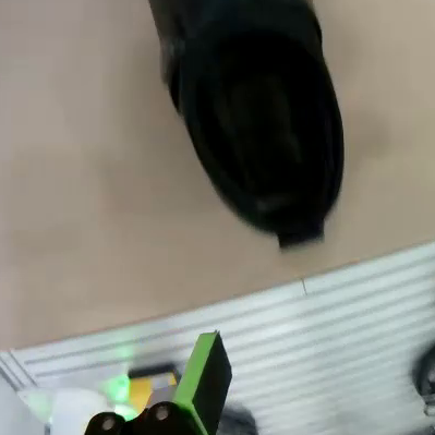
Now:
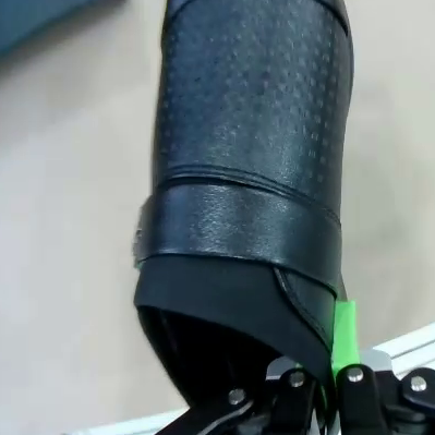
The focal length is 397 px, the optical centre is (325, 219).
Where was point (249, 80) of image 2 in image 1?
moved
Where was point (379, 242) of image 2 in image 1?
[371, 150]
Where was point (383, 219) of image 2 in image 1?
[380, 125]
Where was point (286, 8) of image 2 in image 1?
out of view
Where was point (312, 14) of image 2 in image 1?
out of view
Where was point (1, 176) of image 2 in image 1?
out of view
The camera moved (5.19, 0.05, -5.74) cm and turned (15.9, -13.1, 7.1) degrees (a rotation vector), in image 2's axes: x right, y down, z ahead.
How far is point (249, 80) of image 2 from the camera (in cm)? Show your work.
In image 1: it moved, so can't triangulate
Estimated depth ≈ 11.5 cm
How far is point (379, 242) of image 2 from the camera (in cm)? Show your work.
In image 1: (371, 150)
Lens distortion: small
Corrected for the turn = (371, 150) rotated by (-15.9, 13.1, -7.1) degrees = (464, 249)
Shift in x = 464 - 379 = 85 px
Pixels from centre = 464 - 325 = 139 px
Depth = (focal length × move right - pixels from centre × move ahead) / shift = (397 × 5.19 - 139 × (-5.74)) / 85 = (2060.43 - (-797.86)) / 85 = 2858.29 / 85 = 33.6 cm
